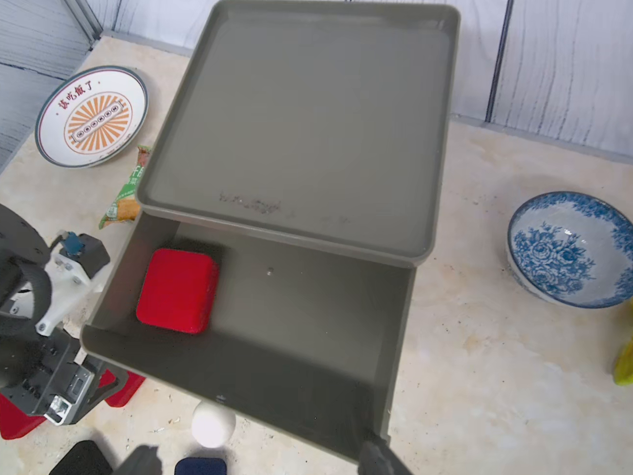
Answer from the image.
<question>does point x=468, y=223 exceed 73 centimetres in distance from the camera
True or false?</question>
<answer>False</answer>
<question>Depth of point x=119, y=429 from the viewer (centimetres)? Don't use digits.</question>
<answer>Thirty-four centimetres</answer>
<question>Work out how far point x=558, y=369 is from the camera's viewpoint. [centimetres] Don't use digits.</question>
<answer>Thirty-eight centimetres</answer>
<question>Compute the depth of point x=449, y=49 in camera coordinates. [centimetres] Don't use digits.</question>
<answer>Twenty-seven centimetres</answer>
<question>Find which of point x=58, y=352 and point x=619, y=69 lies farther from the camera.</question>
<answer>Point x=619, y=69</answer>
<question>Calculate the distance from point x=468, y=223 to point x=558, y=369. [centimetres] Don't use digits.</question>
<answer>Seventeen centimetres</answer>
